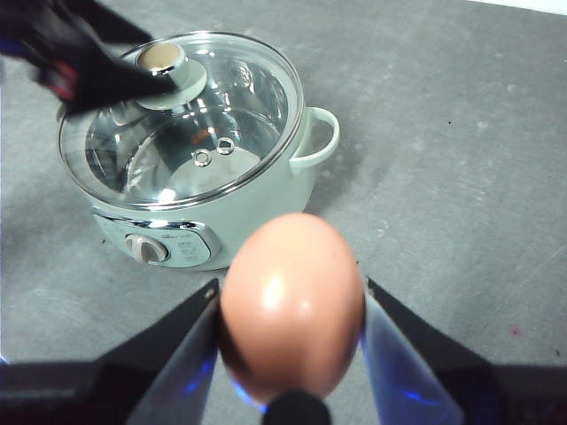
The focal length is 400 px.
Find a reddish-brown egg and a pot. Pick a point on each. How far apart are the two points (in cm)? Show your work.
Reddish-brown egg: at (293, 305), depth ≈ 9.9 cm
Pot: at (266, 199), depth ≈ 36.1 cm
Gap in the image plane ≈ 4.1 cm
Depth gap = 36.1 - 9.9 = 26.2 cm
Distance = sqrt(gap in the image plane^2 + depth gap^2) = sqrt(4.1^2 + 26.2^2) = 26.5 cm
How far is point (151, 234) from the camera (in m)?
0.344
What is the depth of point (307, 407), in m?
0.071
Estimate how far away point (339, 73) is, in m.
0.601
